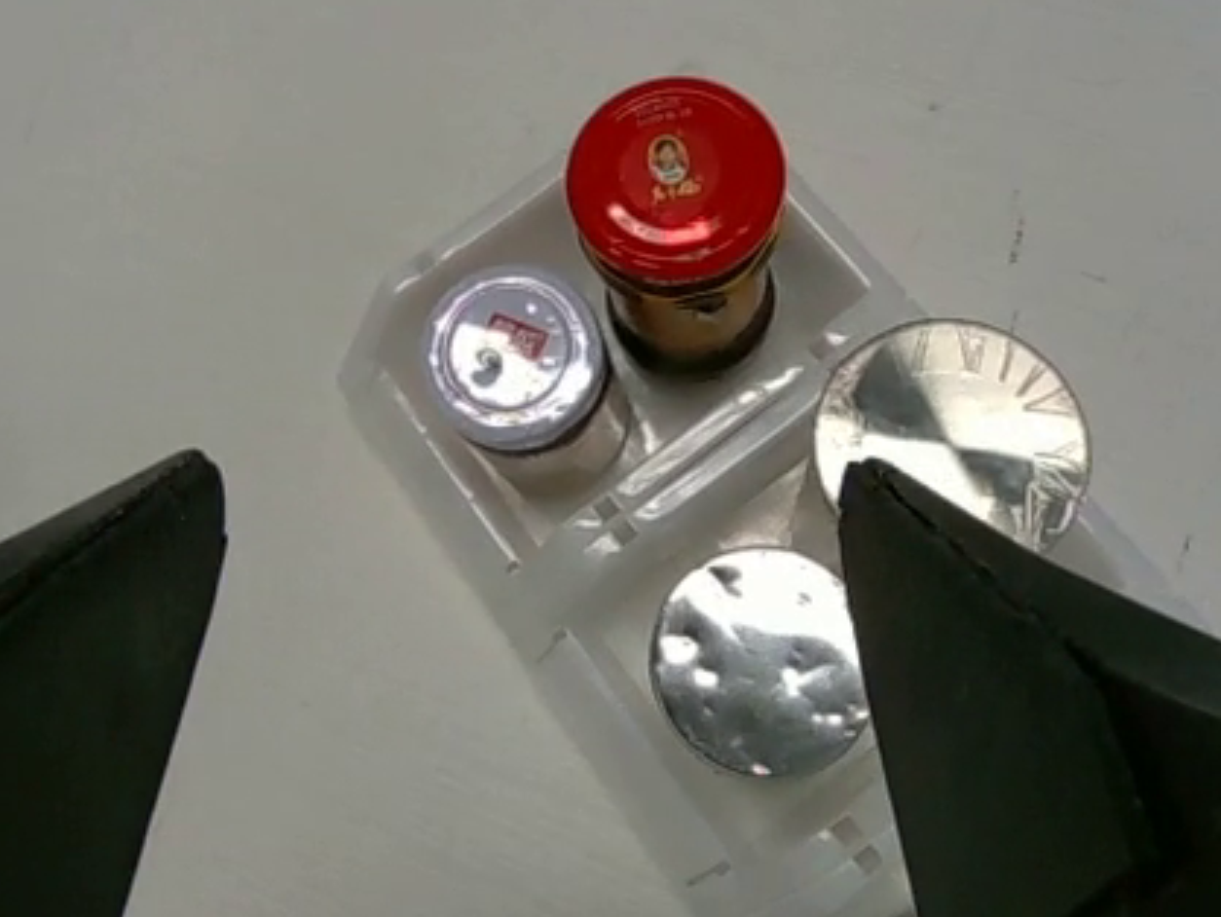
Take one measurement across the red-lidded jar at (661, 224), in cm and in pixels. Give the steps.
Physical size ~ 5.9 cm
Edge pixels: (576, 224), (778, 224)
Apparent size = 778 - 576 = 202 px
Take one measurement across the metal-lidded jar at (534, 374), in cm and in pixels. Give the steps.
Physical size ~ 5.6 cm
Edge pixels: (441, 410), (602, 348)
Apparent size = sqrt((602 - 441)**2 + (410 - 348)**2) = 173 px
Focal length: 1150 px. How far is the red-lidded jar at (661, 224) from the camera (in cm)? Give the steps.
Distance = focal length * physical size / apparent size = 1150 * 5.9 / 202 = 33.6 cm
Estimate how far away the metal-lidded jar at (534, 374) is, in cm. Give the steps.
Distance = focal length * physical size / apparent size = 1150 * 5.6 / 173 = 37.2 cm
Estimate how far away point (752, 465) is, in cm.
38.4
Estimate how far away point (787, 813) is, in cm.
39.1
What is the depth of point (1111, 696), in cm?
7.5
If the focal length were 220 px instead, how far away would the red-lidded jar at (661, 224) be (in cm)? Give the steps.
Distance = focal length * physical size / apparent size = 220 * 5.9 / 202 = 6.4 cm
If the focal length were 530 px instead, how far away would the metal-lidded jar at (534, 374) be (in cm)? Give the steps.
Distance = focal length * physical size / apparent size = 530 * 5.6 / 173 = 17.2 cm
